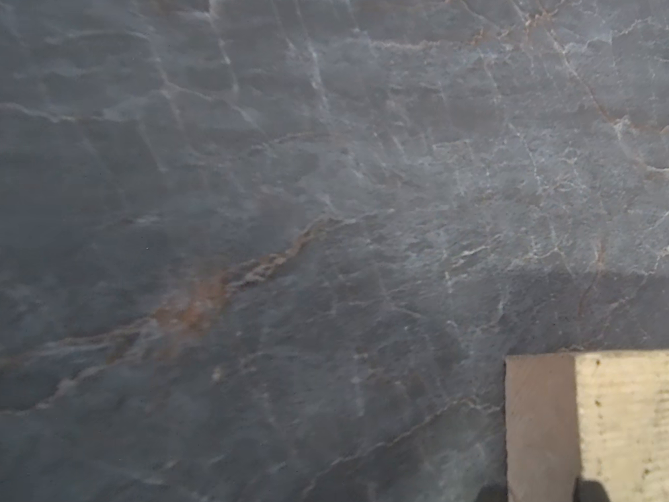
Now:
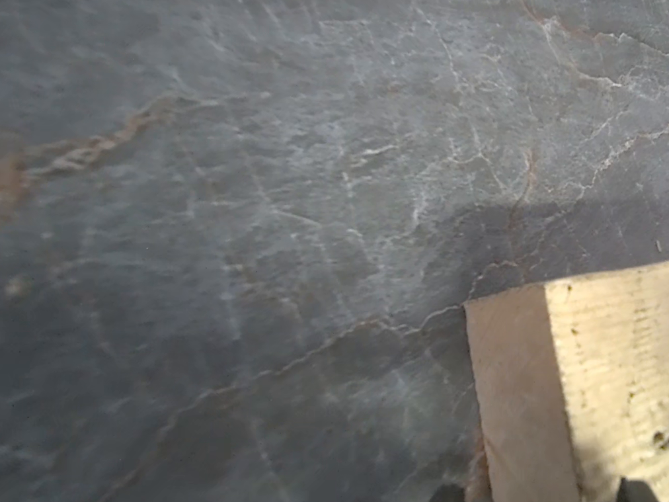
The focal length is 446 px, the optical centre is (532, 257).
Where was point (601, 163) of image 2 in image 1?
[663, 250]
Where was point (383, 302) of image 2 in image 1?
[471, 384]
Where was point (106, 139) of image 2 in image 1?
[280, 256]
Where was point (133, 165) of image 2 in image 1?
[296, 275]
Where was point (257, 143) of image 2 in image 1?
[383, 251]
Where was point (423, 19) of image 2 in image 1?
[513, 132]
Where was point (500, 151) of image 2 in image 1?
[573, 245]
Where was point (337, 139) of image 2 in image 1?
[442, 244]
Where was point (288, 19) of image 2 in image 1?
[409, 145]
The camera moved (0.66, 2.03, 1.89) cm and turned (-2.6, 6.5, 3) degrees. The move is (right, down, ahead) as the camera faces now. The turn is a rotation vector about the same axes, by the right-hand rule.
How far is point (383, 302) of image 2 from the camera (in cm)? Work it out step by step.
Match in image 1: (471, 384)
Lens distortion: small, but non-square pixels can throw off triangulation
Depth: about 11.4 cm
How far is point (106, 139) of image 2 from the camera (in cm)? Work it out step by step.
Match in image 1: (280, 256)
Lens distortion: small, but non-square pixels can throw off triangulation
Depth: about 8.8 cm
